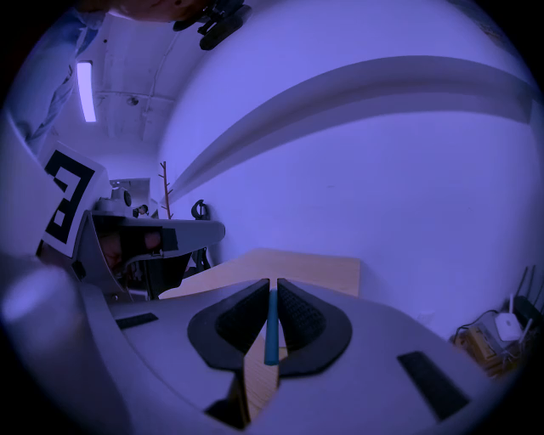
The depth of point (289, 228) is 69.8 centimetres.
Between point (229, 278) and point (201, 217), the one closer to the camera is point (229, 278).
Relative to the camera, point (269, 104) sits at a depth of 49.6 centimetres.
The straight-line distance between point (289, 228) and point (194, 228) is 61.0 centimetres.
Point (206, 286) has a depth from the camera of 43.1 centimetres.
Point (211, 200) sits 115.9 centimetres from the camera.
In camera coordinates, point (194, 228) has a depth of 11.5 centimetres.
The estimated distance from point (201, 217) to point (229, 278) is 74.7 centimetres.
